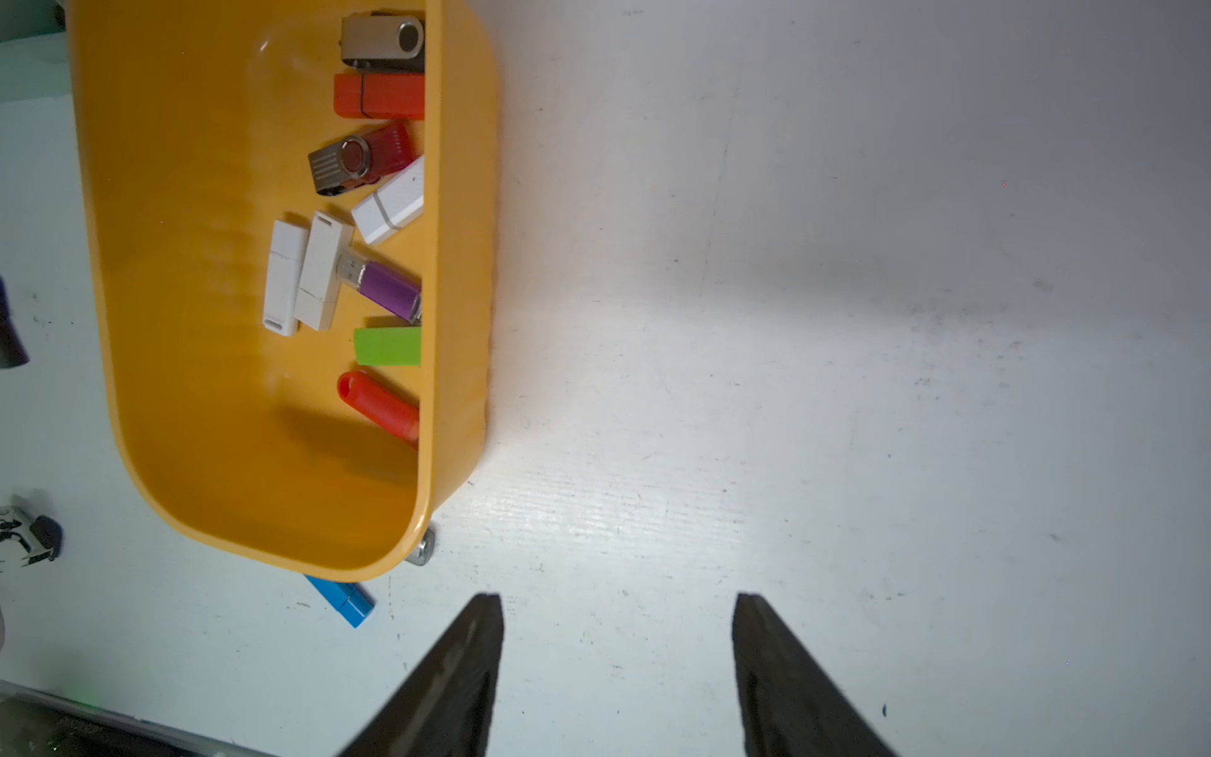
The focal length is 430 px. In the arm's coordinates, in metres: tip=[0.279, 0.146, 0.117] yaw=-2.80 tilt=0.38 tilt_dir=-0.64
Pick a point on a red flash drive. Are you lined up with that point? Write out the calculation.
Red flash drive: pixel (372, 96)
Going straight down, the gripper lands at: (656, 456)
Offset right in the image ≈ -0.135 m
Offset up in the image ≈ 0.155 m
Image right, in the arm's axes = (cos(yaw), sin(yaw)) = (cos(-2.80), sin(-2.80)) = (-0.942, -0.335)
Image up, in the arm's axes = (-sin(yaw), cos(yaw)) = (0.335, -0.942)
Move = offset right × image right + offset up × image up = -0.135 × (-0.942, -0.335) + 0.155 × (0.335, -0.942) = (0.179, -0.101) m
Target = tip + move = (0.279, 0.146) + (0.179, -0.101) = (0.458, 0.045) m
Length of the move = √(0.179² + (-0.101)²) = 0.206 m
Lined up (within 0.02 m)? 0.206 ≥ 0.02, so no
